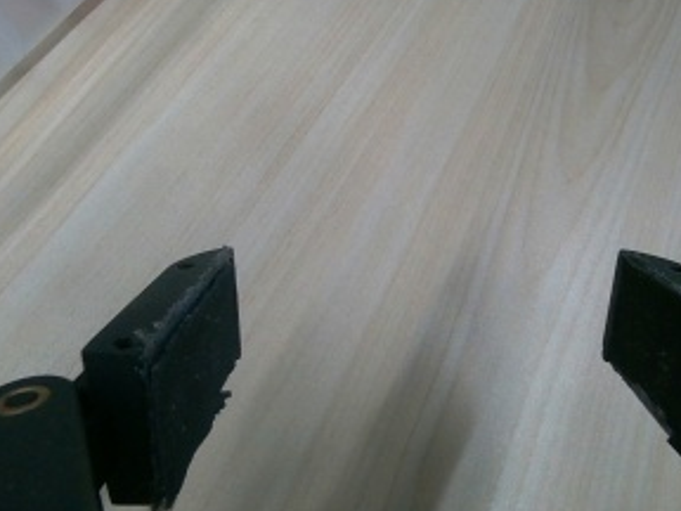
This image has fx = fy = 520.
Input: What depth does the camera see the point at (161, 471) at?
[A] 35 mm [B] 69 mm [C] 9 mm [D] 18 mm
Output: B
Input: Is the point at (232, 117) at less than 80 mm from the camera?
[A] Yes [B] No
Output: B
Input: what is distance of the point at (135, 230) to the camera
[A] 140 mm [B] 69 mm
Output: A
